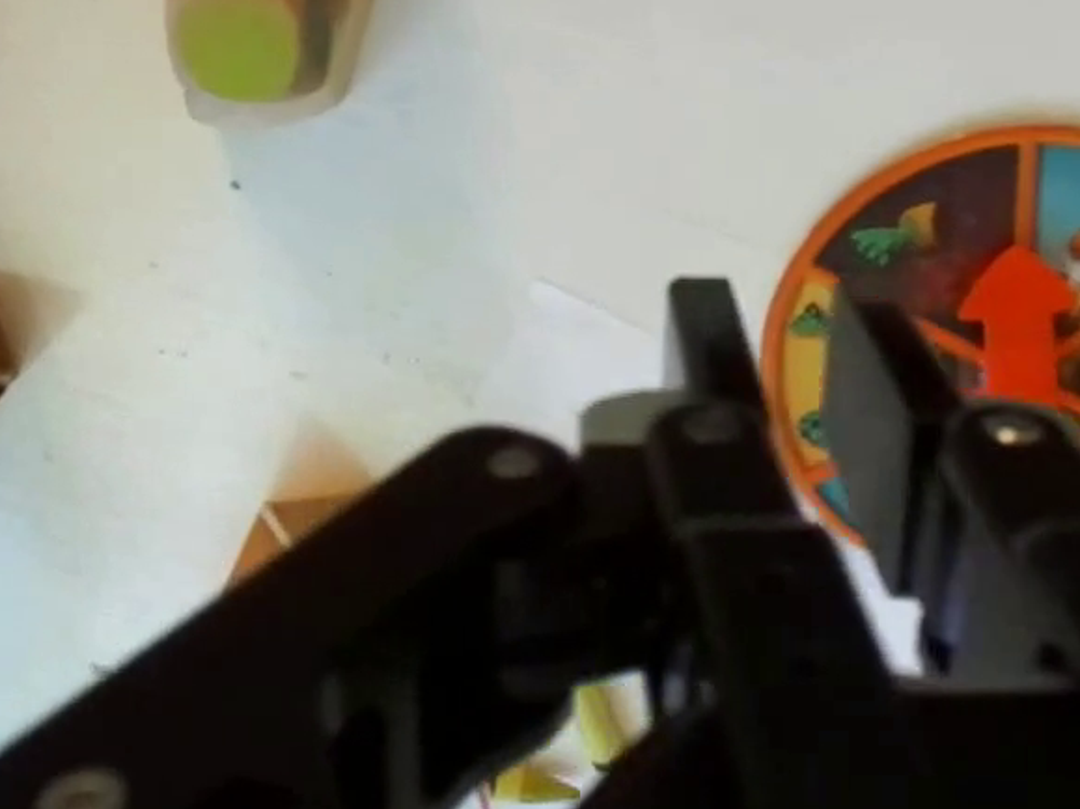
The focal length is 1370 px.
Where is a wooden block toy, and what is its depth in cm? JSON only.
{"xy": [267, 2], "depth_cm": 18.7}
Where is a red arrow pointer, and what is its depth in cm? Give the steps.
Location: (1021, 295)
Opposite edges: (959, 313), (1054, 329)
Apparent size = sqrt((1054 - 959)^2 + (329 - 313)^2) = 96 px
Physical size: about 1.8 cm
Distance from the camera = focal length * physical size / apparent size = 1370 * 1.8 / 96 = 25.7 cm
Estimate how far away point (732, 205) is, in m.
0.258
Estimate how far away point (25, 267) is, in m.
0.271
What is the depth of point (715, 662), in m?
0.088
